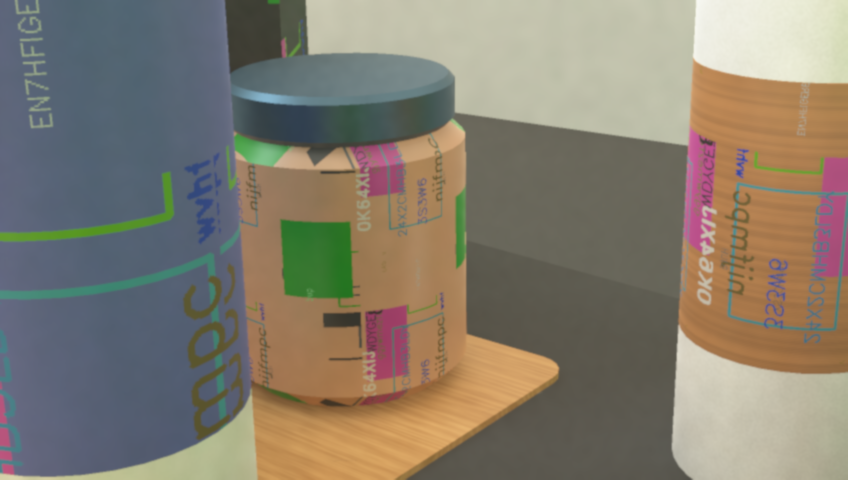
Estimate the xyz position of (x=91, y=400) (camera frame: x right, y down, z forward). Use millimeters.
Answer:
(-71, 34, 262)

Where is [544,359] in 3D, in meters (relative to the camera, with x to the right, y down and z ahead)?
(0.041, 0.040, 0.414)

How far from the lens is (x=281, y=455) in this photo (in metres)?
0.355

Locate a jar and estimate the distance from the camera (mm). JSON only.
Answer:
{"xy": [350, 225], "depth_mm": 358}

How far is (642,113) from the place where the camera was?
3.417m

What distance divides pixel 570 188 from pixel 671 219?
0.321 metres

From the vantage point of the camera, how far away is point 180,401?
273mm

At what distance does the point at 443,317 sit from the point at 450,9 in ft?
11.085

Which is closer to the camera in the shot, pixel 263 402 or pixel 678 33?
pixel 263 402

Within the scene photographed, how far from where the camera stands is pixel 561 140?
343.9cm

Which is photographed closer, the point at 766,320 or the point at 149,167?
the point at 149,167

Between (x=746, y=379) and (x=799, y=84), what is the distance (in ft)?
0.258

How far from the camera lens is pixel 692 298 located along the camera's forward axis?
331mm

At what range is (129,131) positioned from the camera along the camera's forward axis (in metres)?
0.249

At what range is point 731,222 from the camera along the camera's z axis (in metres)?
0.311

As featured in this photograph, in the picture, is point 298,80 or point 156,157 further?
point 298,80

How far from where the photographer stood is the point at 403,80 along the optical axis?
370 mm

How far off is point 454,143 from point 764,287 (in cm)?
10.9
